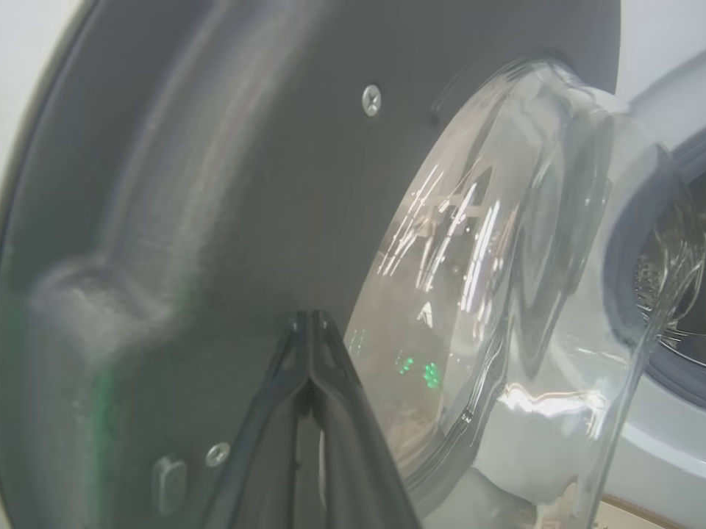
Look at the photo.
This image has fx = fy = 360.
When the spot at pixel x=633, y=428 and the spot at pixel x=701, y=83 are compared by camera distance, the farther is the spot at pixel x=633, y=428.
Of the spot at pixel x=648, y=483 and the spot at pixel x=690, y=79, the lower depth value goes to the spot at pixel x=690, y=79.
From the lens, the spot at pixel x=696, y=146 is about 0.337 meters away.
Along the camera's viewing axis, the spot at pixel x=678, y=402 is 0.435 meters out.
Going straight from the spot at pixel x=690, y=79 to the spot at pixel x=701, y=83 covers 0.009 meters.
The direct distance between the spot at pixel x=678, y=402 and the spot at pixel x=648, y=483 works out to 0.120 meters.
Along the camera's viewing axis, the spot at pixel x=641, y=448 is 0.460 meters out.
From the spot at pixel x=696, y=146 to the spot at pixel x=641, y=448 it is 0.352 meters.
